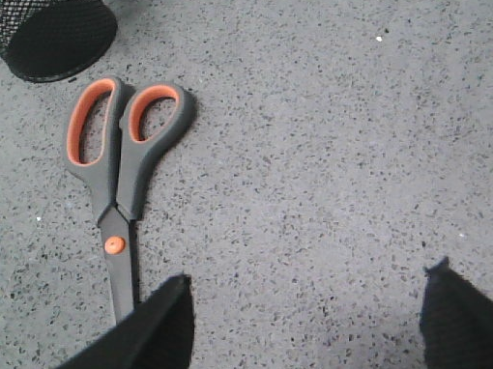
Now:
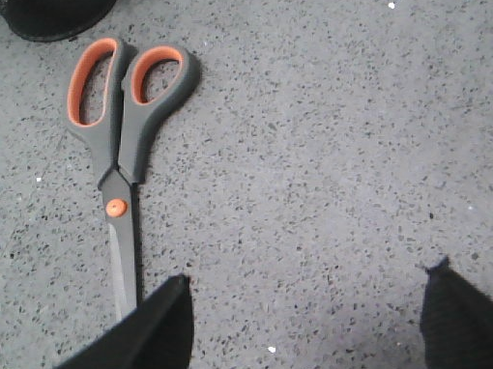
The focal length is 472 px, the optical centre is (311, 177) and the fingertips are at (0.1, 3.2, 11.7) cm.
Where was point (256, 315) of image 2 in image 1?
[253, 349]
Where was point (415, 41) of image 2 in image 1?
[402, 72]
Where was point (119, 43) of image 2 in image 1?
[117, 83]
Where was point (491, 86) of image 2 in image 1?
[478, 114]
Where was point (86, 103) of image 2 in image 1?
[85, 142]
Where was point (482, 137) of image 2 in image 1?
[471, 165]
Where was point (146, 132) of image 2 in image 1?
[143, 169]
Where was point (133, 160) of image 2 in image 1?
[131, 197]
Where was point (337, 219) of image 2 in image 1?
[332, 250]
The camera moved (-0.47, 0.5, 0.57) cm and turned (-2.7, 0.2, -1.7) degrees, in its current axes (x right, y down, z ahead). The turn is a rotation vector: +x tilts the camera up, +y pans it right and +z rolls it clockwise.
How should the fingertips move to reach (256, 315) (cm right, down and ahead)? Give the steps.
In image 1: (253, 349)
Lens distortion: small
Corrected for the turn = (253, 349) rotated by (2.7, -0.2, 1.7) degrees = (248, 323)
Shift in x = 248 − 256 = -8 px, too small to triangulate
Depth ≈ 21.9 cm
Right of the camera = (x − centre x) × depth ÷ focal length = (256 − 311) × 21.9 ÷ 472 = -2.6 cm
Down from the camera = (y − centre y) × depth ÷ focal length = (315 − 177) × 21.9 ÷ 472 = 6.4 cm
Offset = (right, down, depth) − fingertips = (-2.6, 6.4, 21.9) − (0.1, 3.2, 11.7) = (-2.7, 3.2, 10.2) cm
Between the fingers? no
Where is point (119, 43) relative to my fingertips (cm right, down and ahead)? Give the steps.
In image 1: (117, 83)
Lens distortion: small, but the point shifts too little to triangulate reliably
Depth ≈ 29.4 cm
Right of the camera ≈ -11.8 cm
Down from the camera ≈ -8.2 cm
Offset = (right, down, depth) − fingertips = (-11.8, -8.2, 29.4) − (0.1, 3.2, 11.7) = (-11.9, -11.4, 17.7) cm
Between the fingers? no
